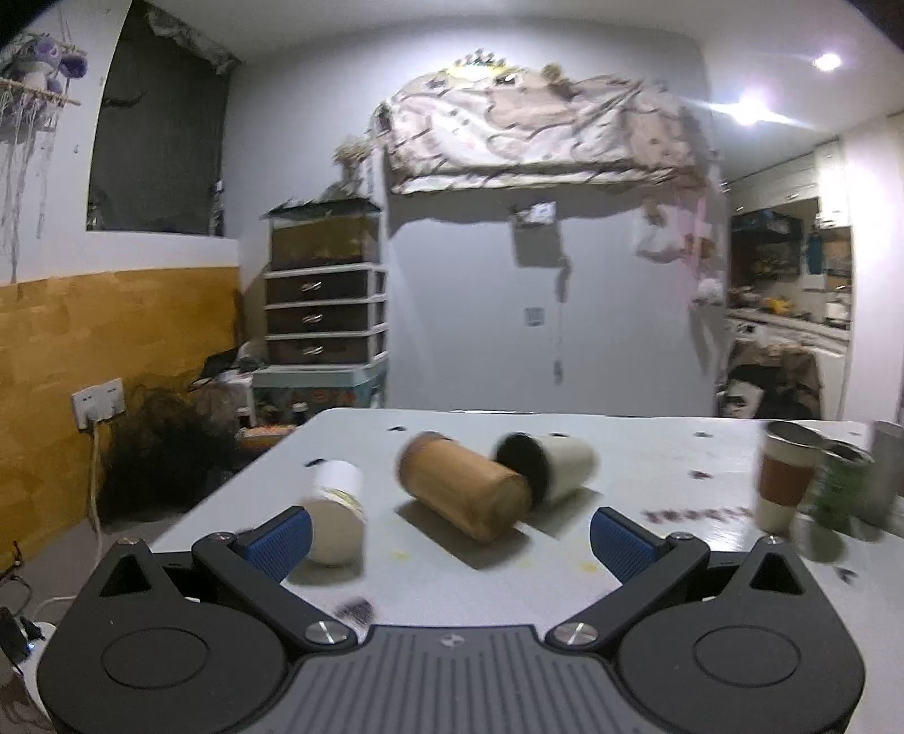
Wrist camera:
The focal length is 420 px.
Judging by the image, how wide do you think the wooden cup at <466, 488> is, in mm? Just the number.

64

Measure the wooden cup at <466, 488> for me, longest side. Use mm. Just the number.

131

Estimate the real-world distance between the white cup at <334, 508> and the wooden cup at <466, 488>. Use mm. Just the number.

111

